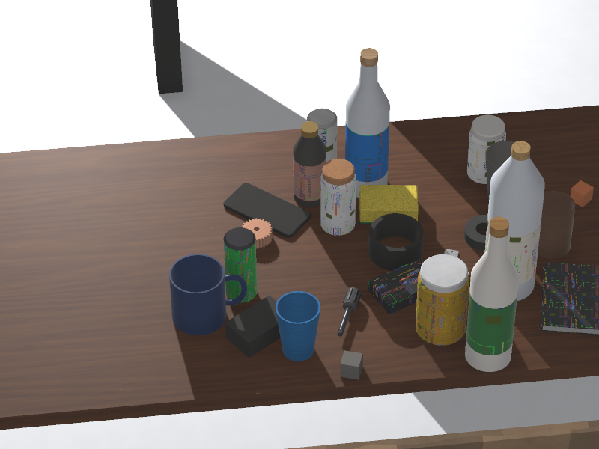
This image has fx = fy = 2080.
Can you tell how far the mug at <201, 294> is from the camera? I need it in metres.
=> 3.38 metres
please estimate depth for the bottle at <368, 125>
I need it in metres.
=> 3.56 metres
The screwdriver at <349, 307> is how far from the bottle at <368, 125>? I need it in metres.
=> 0.32 metres
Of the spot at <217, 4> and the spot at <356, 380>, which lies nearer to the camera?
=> the spot at <356, 380>
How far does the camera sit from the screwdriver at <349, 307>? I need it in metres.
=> 3.47 metres
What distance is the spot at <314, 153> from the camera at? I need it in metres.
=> 3.59 metres
